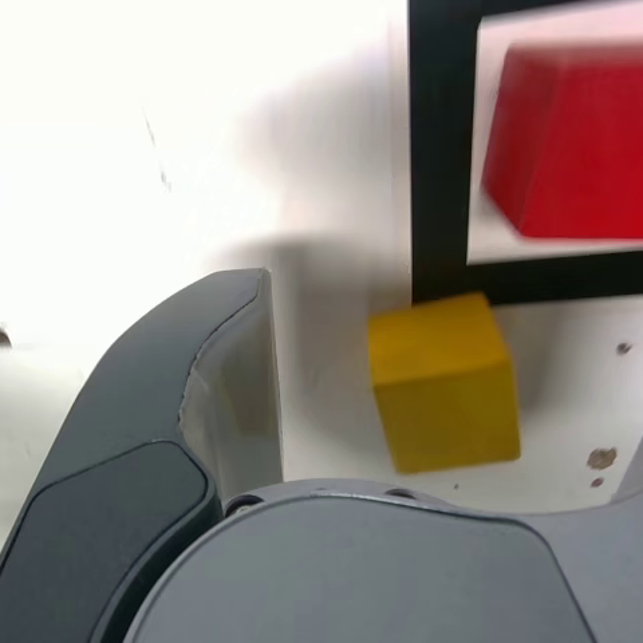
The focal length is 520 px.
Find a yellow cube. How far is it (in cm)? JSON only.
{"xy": [442, 382], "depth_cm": 15.3}
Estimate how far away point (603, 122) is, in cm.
11.2
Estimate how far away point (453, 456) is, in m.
0.168
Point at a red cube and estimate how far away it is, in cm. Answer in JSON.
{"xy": [596, 141], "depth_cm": 11.4}
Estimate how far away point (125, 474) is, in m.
0.071
